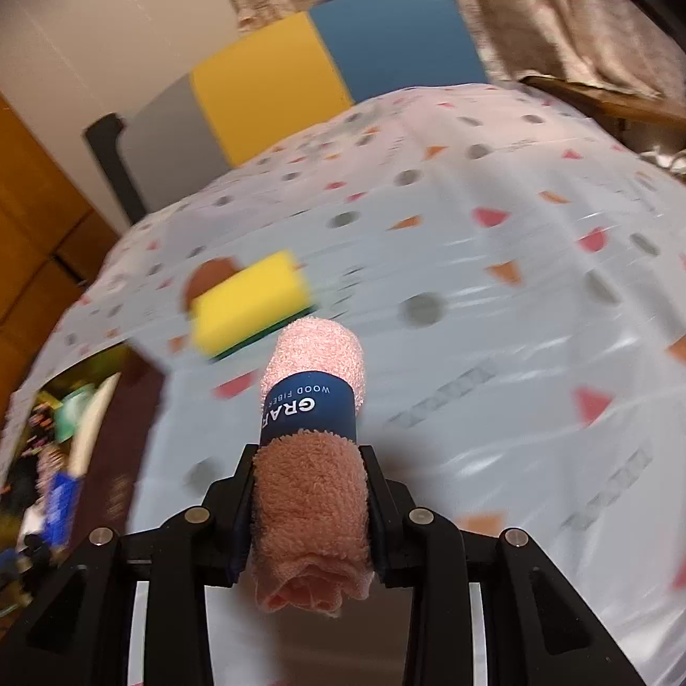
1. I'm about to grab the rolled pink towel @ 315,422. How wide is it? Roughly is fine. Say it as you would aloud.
Three centimetres.
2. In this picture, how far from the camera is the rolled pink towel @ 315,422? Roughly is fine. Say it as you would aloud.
Ten centimetres.
